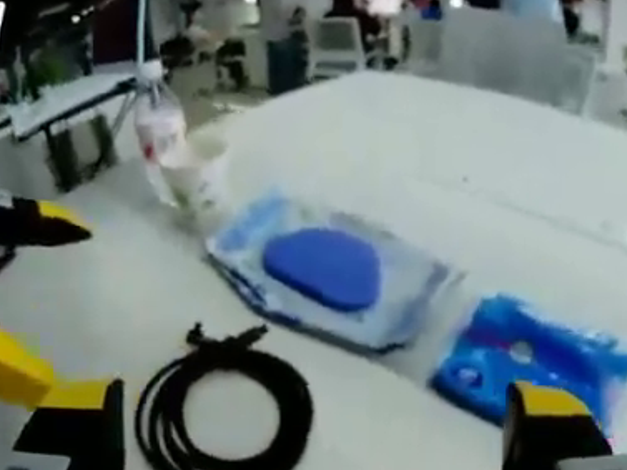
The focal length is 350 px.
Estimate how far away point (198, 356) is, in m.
0.223
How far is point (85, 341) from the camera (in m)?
0.251
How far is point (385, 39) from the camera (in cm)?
255.8
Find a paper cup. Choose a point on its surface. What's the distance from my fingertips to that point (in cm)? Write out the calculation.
Where the fingertips would meet: pixel (337, 375), depth ≈ 12.8 cm
Paper cup: pixel (195, 168), depth ≈ 32.0 cm
Forward = object depth - fingertip depth = 32.0 - 12.8 = 19.2 cm
Right of the fingertips ≈ -11.8 cm
Down from the fingertips ≈ -11.6 cm
Distance = √(forward² + right² + down²) = √(19.2² + (-11.8)² + (-11.6)²) = 25.3 cm
